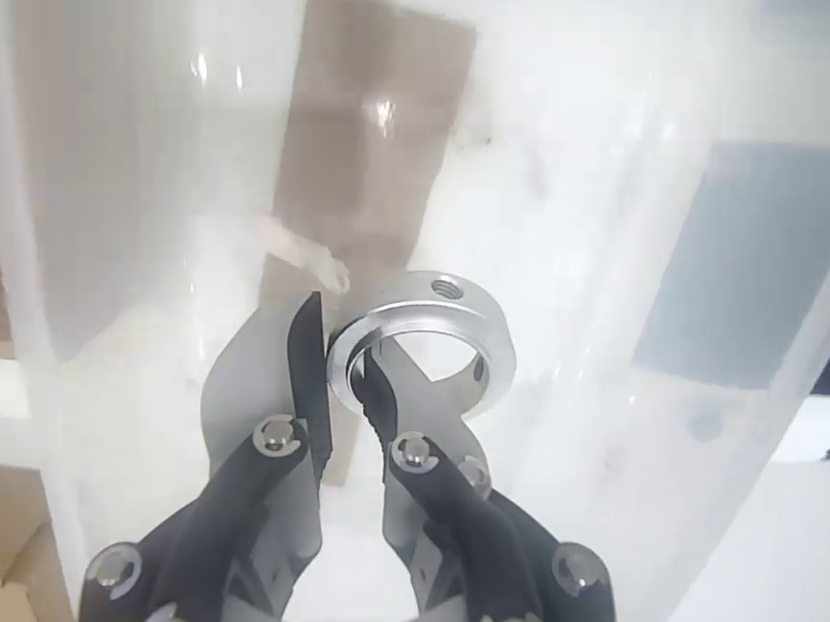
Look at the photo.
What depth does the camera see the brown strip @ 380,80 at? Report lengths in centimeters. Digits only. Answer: 17
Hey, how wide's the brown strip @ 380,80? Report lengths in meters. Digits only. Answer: 0.06
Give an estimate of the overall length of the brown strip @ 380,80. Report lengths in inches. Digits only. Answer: 4
